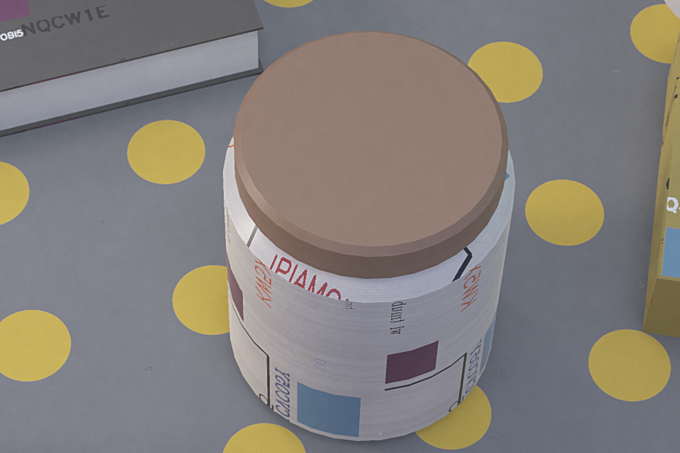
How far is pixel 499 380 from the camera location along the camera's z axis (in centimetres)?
68.4

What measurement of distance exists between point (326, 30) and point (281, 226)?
0.18 m

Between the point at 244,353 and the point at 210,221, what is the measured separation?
66mm

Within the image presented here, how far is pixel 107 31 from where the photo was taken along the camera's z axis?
0.72 metres

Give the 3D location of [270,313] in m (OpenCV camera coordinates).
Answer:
(-0.019, 0.024, 0.622)

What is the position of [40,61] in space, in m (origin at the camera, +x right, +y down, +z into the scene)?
(-0.096, -0.053, 0.715)

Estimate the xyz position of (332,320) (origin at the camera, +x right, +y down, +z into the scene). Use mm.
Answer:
(-2, 26, 608)

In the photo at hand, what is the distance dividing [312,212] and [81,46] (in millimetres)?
160

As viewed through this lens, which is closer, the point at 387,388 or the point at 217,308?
the point at 387,388

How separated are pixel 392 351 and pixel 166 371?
93 mm

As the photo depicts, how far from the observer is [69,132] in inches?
28.79

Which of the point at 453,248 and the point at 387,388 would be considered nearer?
the point at 453,248

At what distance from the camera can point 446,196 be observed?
1.944ft

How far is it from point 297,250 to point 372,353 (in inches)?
1.80

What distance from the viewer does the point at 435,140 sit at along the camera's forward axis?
60.2cm

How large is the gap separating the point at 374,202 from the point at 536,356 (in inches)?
4.73

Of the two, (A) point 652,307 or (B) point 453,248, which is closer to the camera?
(B) point 453,248

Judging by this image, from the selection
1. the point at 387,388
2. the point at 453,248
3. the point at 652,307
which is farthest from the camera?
the point at 652,307

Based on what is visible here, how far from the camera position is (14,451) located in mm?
668

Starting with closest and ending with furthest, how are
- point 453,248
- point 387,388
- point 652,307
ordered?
point 453,248 < point 387,388 < point 652,307

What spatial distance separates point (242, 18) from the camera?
72.6 centimetres

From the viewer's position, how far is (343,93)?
610mm

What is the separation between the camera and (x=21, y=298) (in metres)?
0.70
